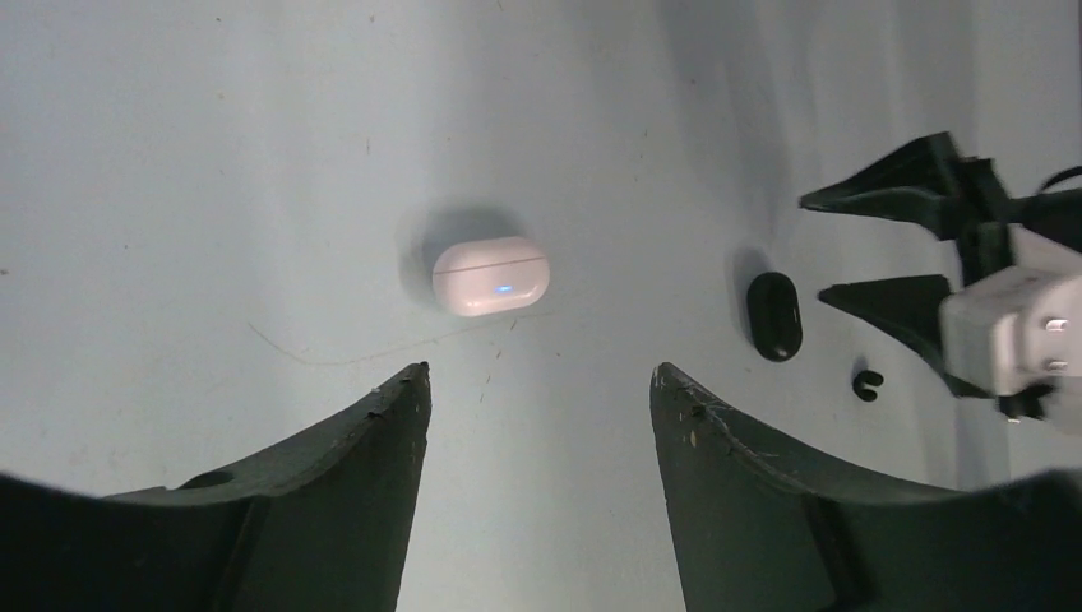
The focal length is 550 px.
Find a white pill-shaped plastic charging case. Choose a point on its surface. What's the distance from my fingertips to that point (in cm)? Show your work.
Where the fingertips would meet: pixel (538, 377), depth ≈ 14.9 cm
White pill-shaped plastic charging case: pixel (490, 273), depth ≈ 29.4 cm
Forward = object depth − fingertip depth = 29.4 − 14.9 = 14.5 cm
Right of the fingertips ≈ -2.7 cm
Down from the fingertips ≈ -3.7 cm
Total distance = √(forward² + right² + down²) = √(14.5² + (-2.7)² + (-3.7)²) = 15.2 cm
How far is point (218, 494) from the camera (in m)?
0.063
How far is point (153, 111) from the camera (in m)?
0.247
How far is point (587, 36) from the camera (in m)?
0.346
